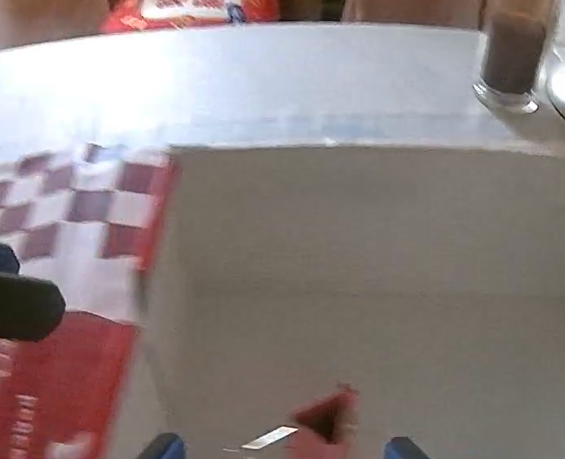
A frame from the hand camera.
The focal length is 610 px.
Query: What's the camera depth reading for the point at x=430, y=20?
Options: 97.0 centimeters | 53.0 centimeters | 29.0 centimeters
Result: 97.0 centimeters
Query: What's the camera depth reading for the point at x=219, y=449?
Options: 29.6 centimeters | 52.4 centimeters
Result: 29.6 centimeters
Query: What's the camera depth reading for the point at x=180, y=22?
Options: 105.0 centimeters | 63.2 centimeters
Result: 105.0 centimeters
Query: What's the camera depth reading for the point at x=448, y=364?
Options: 33.0 centimeters | 22.0 centimeters
Result: 33.0 centimeters
Query: What's the camera depth reading for the point at x=276, y=367?
Options: 33.2 centimeters | 52.3 centimeters
Result: 33.2 centimeters
Query: What's the camera depth reading for the point at x=259, y=169?
Options: 52.1 centimeters | 11.6 centimeters | 19.2 centimeters | 31.6 centimeters
Result: 31.6 centimeters
Query: need distance the point at x=180, y=22 to the point at x=276, y=367
Options: 143.4 centimeters | 52.6 centimeters | 236.9 centimeters | 86.8 centimeters
Result: 86.8 centimeters
